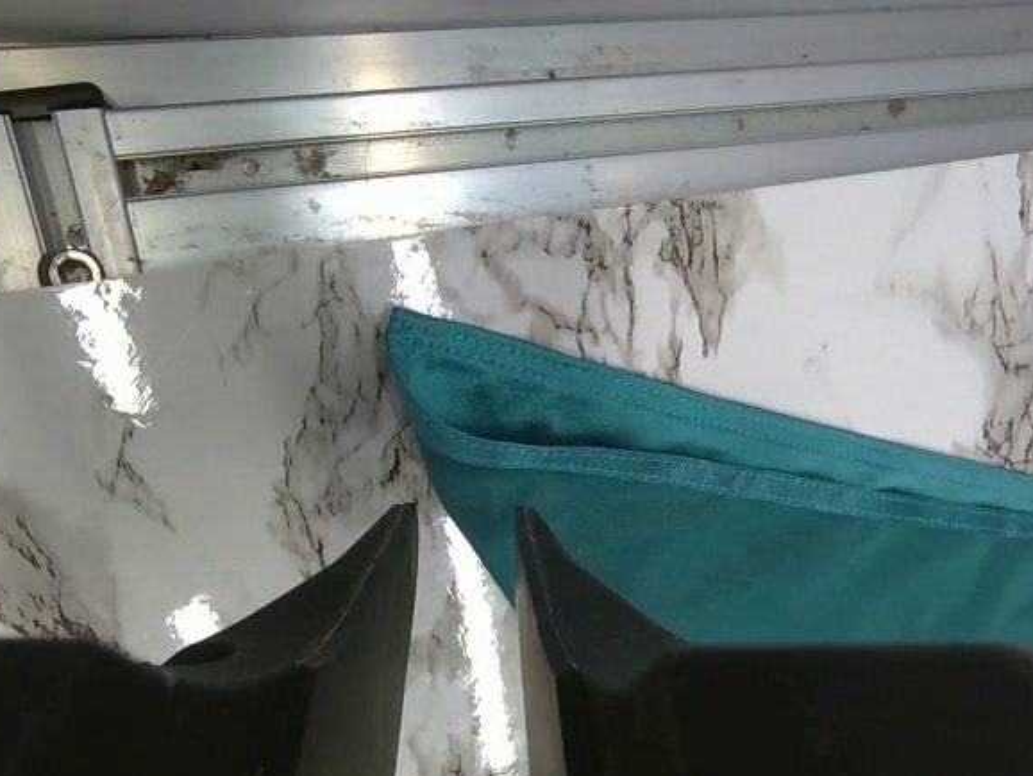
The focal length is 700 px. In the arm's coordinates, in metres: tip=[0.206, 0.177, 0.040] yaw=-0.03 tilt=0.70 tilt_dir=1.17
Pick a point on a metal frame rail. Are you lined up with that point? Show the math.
Metal frame rail: pixel (456, 161)
Going straight down, the gripper lands at: (439, 491)
Error right in the image ≈ 0.012 m
Error up in the image ≈ 0.079 m
Image right, in the arm's axes = (cos(yaw), sin(yaw)) = (cos(-0.03), sin(-0.03)) = (1.000, -0.030)
Image up, in the arm's axes = (-sin(yaw), cos(yaw)) = (0.030, 1.000)
Move = error right × image right + error up × image up = 0.012 × (1.000, -0.030) + 0.079 × (0.030, 1.000) = (0.014, 0.079) m
New position = tip + move = (0.206, 0.177) + (0.014, 0.079) = (0.220, 0.256) m
Length of the move = √(0.014² + 0.079²) = 0.080 m
Lined up (within 0.02 m)? 0.080 ≥ 0.02, so no
